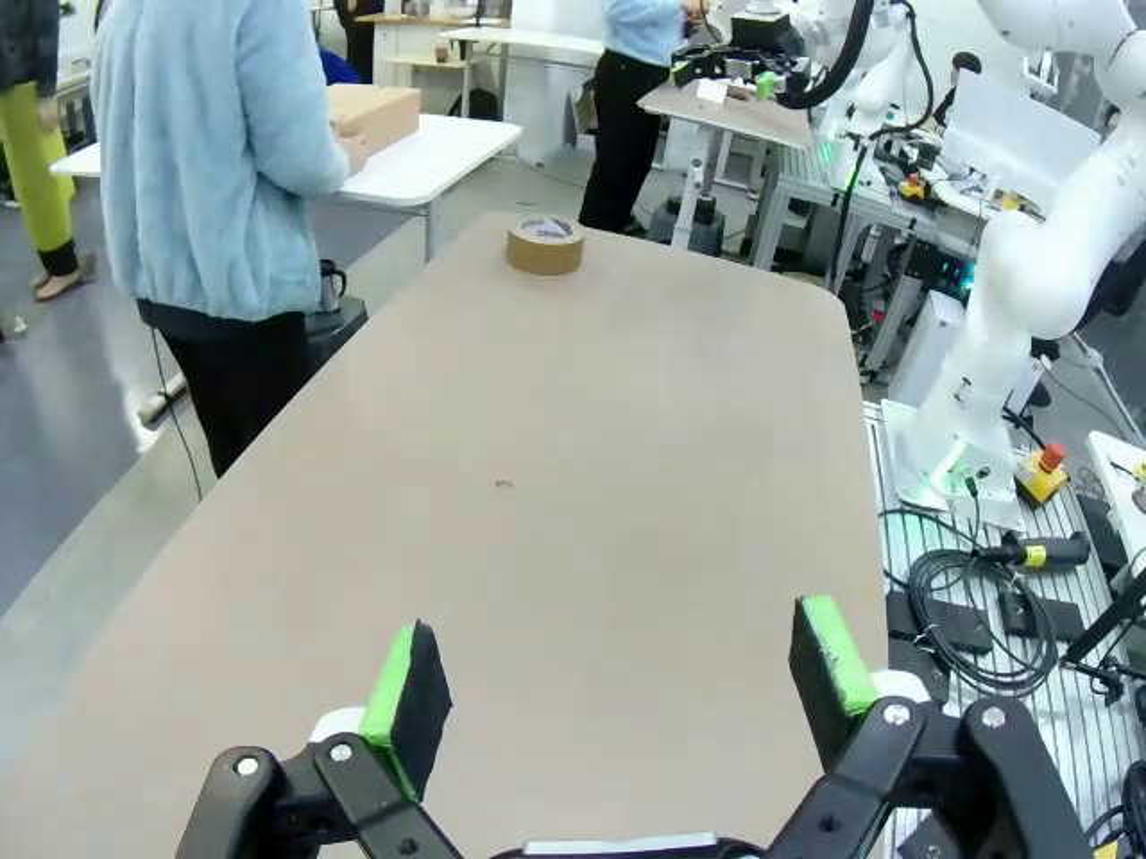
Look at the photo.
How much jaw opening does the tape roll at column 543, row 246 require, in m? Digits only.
0.102
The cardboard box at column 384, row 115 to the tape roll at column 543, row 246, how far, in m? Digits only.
0.691
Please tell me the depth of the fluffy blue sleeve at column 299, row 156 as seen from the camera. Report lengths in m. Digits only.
0.683
